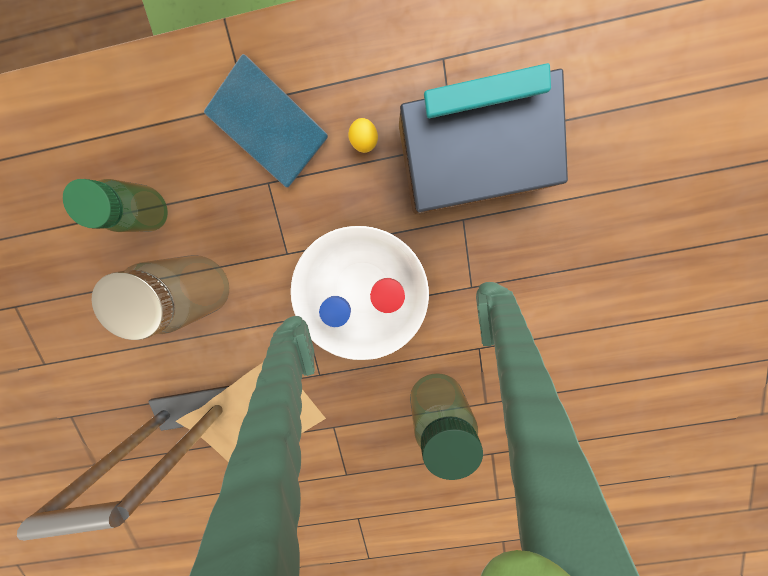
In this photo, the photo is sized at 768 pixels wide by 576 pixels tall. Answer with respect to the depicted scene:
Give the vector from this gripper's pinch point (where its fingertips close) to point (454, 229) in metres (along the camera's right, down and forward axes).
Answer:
(0.093, -0.112, 0.152)

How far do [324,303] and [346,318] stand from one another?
0.111 feet

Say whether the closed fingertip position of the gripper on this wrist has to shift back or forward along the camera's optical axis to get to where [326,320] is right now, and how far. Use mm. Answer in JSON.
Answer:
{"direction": "forward", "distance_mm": 113}

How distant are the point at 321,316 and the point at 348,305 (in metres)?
0.04

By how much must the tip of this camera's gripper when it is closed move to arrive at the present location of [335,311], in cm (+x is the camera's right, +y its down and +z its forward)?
(-6.9, 0.1, 10.9)

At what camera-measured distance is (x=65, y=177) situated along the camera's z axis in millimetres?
377

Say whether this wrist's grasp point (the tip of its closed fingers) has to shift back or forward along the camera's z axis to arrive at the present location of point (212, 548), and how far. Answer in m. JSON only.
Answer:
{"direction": "back", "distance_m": 0.169}

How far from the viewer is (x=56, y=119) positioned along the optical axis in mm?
361

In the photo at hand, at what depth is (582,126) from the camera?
1.158 ft

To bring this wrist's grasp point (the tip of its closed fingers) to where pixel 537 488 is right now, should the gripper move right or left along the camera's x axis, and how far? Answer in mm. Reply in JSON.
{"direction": "right", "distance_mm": 28}

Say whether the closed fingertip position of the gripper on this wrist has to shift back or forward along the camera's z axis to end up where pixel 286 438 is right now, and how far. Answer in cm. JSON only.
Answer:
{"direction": "back", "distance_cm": 13.0}

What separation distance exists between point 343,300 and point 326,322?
37 millimetres

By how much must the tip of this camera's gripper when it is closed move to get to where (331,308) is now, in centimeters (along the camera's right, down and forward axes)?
(-7.4, -0.3, 10.8)

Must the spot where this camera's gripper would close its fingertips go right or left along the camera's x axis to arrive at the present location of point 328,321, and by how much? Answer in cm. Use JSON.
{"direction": "left", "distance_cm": 7.8}

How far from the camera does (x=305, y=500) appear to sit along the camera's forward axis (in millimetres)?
494

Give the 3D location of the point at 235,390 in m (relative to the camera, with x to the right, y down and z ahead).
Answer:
(-0.235, 0.162, 0.427)

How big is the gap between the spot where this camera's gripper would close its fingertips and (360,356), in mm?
160

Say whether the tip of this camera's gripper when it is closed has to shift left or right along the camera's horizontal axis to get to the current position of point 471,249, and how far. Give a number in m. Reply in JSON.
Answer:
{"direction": "right", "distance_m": 0.119}

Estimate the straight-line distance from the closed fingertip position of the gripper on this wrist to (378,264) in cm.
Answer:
16.9

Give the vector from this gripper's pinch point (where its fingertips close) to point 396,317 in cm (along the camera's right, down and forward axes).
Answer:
(1.1, 1.5, 16.4)
